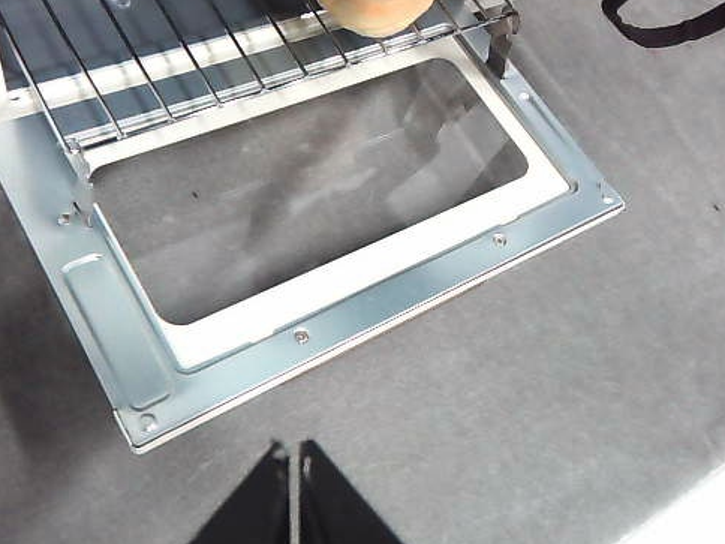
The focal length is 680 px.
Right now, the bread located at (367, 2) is 25.2 cm from the gripper tips.
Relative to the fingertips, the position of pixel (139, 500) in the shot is lower.
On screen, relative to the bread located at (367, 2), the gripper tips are lower.
